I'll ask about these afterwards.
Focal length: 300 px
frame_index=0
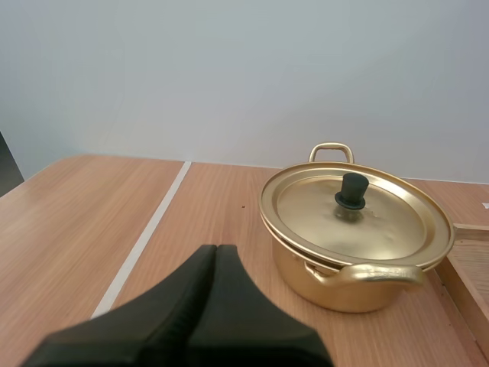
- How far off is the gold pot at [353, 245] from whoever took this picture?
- Approximately 23.2 centimeters.
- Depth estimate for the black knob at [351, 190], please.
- Approximately 26.4 centimeters.
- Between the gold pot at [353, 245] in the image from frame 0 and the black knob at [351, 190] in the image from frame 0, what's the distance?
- Approximately 5.4 centimeters.
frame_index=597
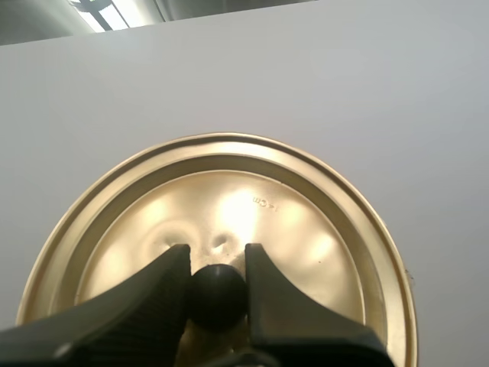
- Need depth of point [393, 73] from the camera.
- Approximately 37.9 centimeters.
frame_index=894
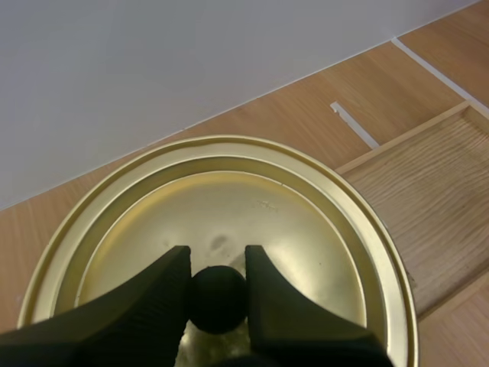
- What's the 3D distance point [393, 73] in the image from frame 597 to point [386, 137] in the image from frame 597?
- Approximately 9.1 centimeters.
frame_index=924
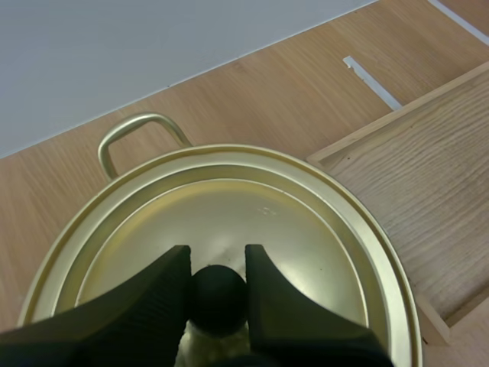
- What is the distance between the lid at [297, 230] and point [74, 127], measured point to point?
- Approximately 24.0 centimeters.
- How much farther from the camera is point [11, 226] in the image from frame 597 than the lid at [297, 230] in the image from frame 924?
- 18.5 centimeters.
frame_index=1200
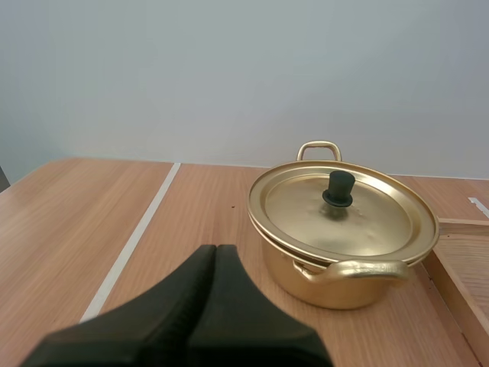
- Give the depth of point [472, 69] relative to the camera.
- Approximately 39.3 centimeters.
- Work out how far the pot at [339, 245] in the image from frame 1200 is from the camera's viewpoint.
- Approximately 23.3 centimeters.
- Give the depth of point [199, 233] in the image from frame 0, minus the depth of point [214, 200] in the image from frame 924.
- 16.9 centimeters.
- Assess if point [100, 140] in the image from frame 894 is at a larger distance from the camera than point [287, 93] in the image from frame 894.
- Nope.
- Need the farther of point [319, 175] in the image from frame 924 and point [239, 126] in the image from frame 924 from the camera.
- Point [239, 126] in the image from frame 924.
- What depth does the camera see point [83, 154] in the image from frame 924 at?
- Approximately 27.2 centimeters.
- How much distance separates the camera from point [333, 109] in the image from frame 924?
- Approximately 30.2 centimeters.
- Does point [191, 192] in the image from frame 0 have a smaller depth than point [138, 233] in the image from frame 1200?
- Nope.
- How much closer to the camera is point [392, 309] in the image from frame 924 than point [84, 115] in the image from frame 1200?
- 32.3 centimeters.
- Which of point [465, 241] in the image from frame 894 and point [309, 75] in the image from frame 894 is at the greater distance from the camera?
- Point [309, 75] in the image from frame 894.
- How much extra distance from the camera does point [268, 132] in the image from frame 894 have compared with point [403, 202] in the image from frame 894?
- Approximately 5.7 centimeters.
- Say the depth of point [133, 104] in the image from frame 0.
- Approximately 46.3 centimeters.
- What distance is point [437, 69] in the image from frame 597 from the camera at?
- Approximately 37.7 centimeters.
